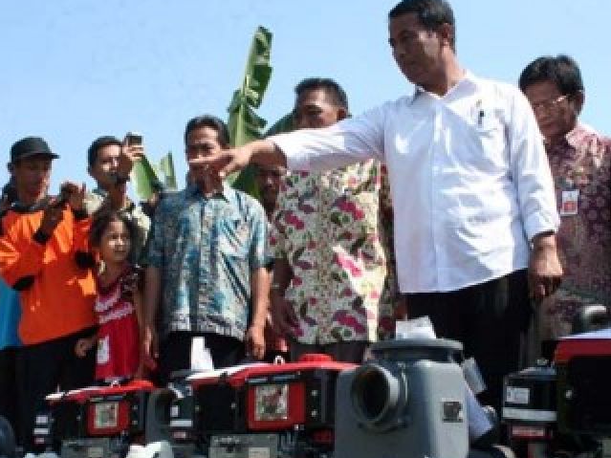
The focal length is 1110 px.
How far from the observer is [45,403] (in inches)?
231

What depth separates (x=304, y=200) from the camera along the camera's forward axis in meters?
5.00

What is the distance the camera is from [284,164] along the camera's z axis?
4019mm

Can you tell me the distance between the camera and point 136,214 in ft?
20.1

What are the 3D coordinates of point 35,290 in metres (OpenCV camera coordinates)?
(-1.46, 0.33, 6.00)

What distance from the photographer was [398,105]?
4.20m

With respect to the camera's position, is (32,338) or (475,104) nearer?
(475,104)

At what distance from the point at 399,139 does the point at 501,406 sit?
103 centimetres

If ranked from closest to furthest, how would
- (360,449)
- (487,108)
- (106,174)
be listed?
(360,449) < (487,108) < (106,174)

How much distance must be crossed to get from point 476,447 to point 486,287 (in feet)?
1.98

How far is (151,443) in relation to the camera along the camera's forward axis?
4657mm

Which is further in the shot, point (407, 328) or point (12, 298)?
point (12, 298)

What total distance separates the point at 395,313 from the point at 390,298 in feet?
0.23

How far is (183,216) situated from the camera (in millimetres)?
5392

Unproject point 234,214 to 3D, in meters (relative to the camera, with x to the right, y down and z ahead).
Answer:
(-0.35, -0.07, 5.45)

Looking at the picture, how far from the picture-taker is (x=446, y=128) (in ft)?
13.1

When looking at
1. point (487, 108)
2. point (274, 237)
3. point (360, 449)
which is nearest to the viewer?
point (360, 449)

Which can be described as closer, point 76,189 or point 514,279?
point 514,279

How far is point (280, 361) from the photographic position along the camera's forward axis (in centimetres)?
425

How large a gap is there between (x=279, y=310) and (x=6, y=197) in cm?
247

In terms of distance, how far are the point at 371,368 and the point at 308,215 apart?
5.50 ft

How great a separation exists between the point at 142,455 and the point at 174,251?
1.28 m

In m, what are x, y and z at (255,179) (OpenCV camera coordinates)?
(-0.35, -0.34, 7.74)
